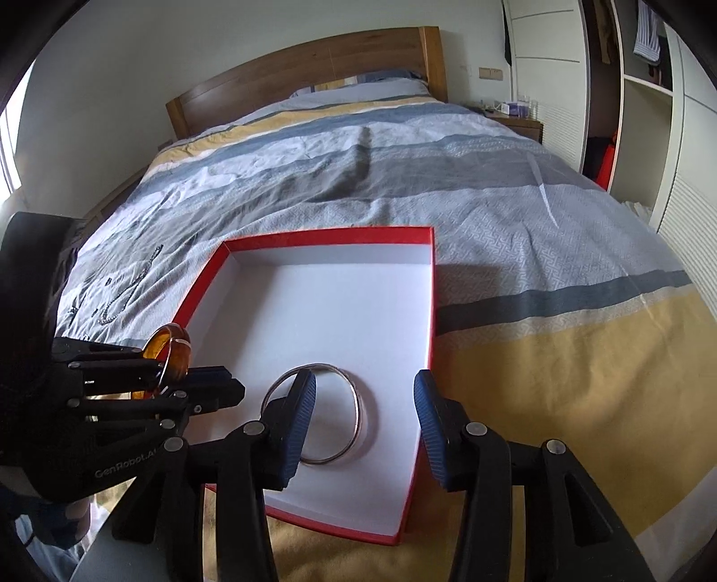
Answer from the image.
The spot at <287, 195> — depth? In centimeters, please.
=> Its depth is about 39 cm.
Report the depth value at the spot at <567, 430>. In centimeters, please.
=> I'd estimate 12 cm.
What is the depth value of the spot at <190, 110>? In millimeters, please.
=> About 1261 mm from the camera.
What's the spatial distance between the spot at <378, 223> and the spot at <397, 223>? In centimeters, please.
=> Estimated: 2 cm.
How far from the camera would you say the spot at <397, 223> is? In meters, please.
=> About 0.28 m from the camera.
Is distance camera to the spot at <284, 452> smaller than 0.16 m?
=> Yep
